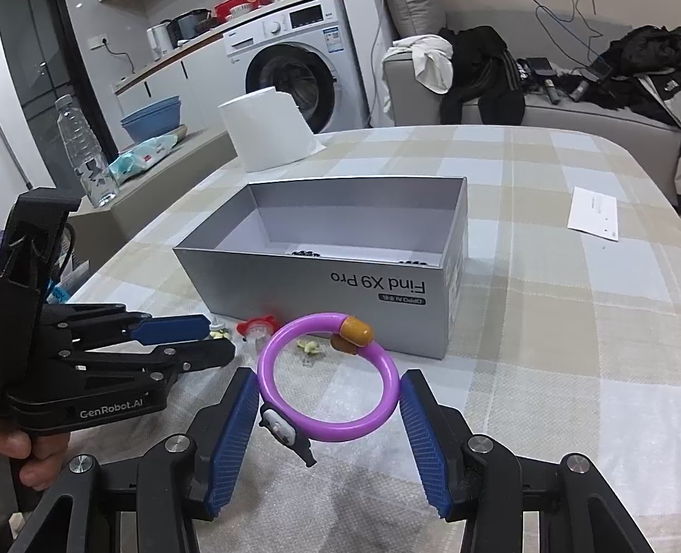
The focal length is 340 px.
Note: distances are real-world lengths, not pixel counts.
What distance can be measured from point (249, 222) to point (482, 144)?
334mm

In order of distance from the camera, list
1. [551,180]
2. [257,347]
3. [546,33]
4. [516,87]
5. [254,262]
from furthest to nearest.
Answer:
[546,33] → [516,87] → [551,180] → [257,347] → [254,262]

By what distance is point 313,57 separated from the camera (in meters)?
1.180

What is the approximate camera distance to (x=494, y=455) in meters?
0.067

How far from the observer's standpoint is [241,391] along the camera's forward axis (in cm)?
10.1

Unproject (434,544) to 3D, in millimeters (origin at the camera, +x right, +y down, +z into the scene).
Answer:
(40, 110, 106)

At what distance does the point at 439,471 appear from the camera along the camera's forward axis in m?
0.069

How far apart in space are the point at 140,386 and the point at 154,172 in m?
0.529

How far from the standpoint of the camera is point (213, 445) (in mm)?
75

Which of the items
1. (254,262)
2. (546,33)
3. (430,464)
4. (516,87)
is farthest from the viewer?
(546,33)

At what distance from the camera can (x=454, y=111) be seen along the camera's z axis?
3.268 feet

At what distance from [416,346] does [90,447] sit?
22.9 cm

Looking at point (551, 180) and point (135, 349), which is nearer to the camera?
point (135, 349)

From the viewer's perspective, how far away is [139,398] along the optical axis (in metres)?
0.133

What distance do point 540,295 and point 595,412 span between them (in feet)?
0.294

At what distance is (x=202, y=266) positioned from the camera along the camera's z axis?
217mm

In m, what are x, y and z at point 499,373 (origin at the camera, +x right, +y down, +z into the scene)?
(0.085, 0.051, 0.164)

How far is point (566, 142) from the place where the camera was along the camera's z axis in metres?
0.387

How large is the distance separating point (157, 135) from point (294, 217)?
2.106 feet

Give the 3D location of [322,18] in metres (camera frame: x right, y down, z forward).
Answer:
(-0.063, -1.042, 1.098)

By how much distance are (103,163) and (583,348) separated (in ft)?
2.217

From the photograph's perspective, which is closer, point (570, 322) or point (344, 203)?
point (570, 322)

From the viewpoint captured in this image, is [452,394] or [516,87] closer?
[452,394]
